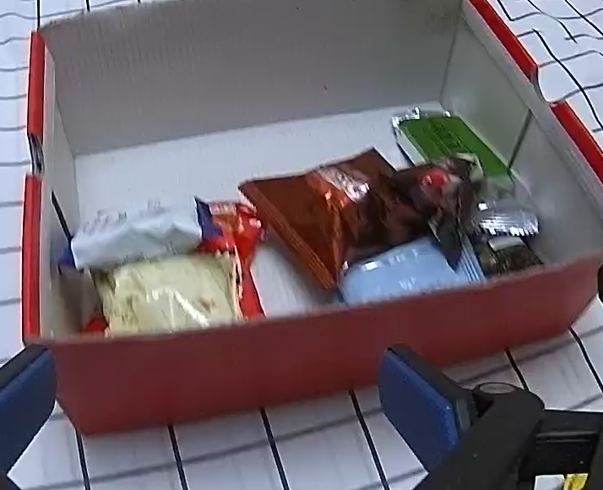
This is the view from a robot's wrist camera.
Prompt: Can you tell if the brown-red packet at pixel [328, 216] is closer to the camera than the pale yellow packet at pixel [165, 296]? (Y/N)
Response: N

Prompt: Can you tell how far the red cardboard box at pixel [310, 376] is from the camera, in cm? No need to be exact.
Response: 29 centimetres

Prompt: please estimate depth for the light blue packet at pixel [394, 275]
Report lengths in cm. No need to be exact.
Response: 34 centimetres

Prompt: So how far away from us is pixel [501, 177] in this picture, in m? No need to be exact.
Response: 0.37 metres

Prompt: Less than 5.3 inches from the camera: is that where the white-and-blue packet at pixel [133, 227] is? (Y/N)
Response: N

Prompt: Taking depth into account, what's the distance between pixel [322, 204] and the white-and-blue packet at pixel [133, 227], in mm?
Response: 106 millimetres

